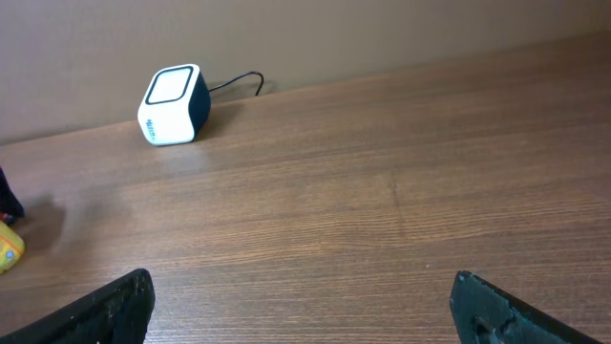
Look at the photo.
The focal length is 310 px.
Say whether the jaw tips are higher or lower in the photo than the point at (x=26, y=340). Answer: Higher.
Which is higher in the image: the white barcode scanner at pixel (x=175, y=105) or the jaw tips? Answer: The white barcode scanner at pixel (x=175, y=105).
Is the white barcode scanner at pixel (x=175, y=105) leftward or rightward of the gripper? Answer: Left.
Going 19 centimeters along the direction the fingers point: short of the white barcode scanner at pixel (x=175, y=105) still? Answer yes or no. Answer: Yes.
